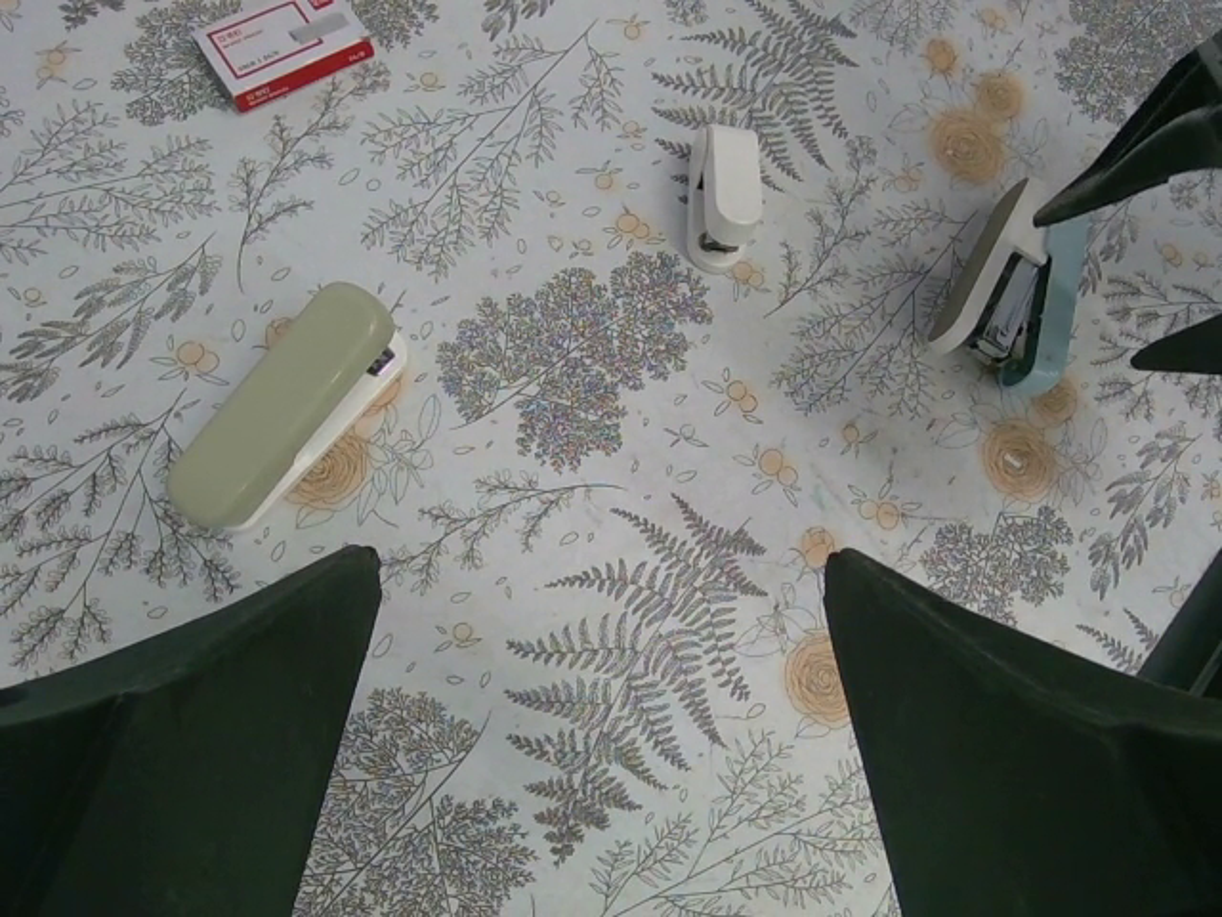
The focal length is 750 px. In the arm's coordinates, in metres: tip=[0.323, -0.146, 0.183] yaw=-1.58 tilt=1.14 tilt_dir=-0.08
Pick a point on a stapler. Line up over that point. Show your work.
Stapler: at (340, 352)
Going straight down, the gripper lands at: (541, 614)
Offset right in the image ≈ -0.079 m
Offset up in the image ≈ 0.090 m
Image right, in the arm's axes = (cos(yaw), sin(yaw)) = (cos(-1.58), sin(-1.58)) = (-0.009, -1.000)
Image up, in the arm's axes = (-sin(yaw), cos(yaw)) = (1.000, -0.009)
Move = offset right × image right + offset up × image up = -0.079 × (-0.009, -1.000) + 0.090 × (1.000, -0.009) = (0.091, 0.078) m
Target = tip + move = (0.323, -0.146) + (0.091, 0.078) = (0.414, -0.068) m
Length of the move = √(0.091² + 0.078²) = 0.120 m
Lined up already (within 0.02 m)? 0.120 ≥ 0.02, so no
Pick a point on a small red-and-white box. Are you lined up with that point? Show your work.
Small red-and-white box: at (264, 52)
Going straight down, the gripper lands at: (541, 614)
Offset right in the image ≈ -0.131 m
Offset up in the image ≈ 0.246 m
Image right, in the arm's axes = (cos(yaw), sin(yaw)) = (cos(-1.58), sin(-1.58)) = (-0.009, -1.000)
Image up, in the arm's axes = (-sin(yaw), cos(yaw)) = (1.000, -0.009)
Move = offset right × image right + offset up × image up = -0.131 × (-0.009, -1.000) + 0.246 × (1.000, -0.009) = (0.247, 0.129) m
Target = tip + move = (0.323, -0.146) + (0.247, 0.129) = (0.570, -0.017) m
Length of the move = √(0.247² + 0.129²) = 0.279 m
Lined up (within 0.02 m)? 0.279 ≥ 0.02, so no
